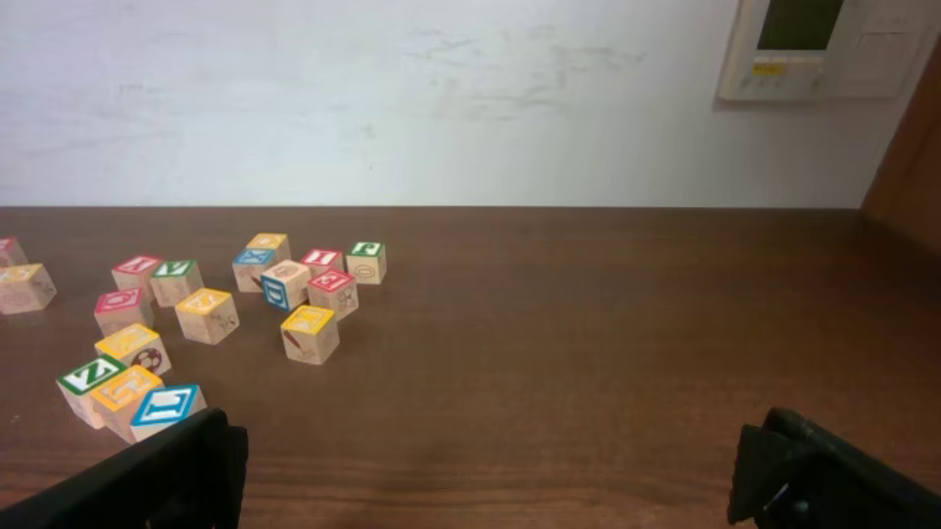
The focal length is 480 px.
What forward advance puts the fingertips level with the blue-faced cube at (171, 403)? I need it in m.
0.150 m

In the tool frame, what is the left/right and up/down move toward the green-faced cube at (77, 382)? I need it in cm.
24.6 cm left / 12.1 cm down

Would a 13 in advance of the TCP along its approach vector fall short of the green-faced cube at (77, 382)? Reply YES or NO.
NO

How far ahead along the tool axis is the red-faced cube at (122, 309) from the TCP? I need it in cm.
24.5 cm

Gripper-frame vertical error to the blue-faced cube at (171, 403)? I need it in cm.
12.3 cm down

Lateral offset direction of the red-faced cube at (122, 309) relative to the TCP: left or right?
left

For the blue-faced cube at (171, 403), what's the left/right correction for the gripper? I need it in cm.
17.8 cm left

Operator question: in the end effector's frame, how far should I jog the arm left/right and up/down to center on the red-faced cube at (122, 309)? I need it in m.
0.268 m left / 0.113 m down

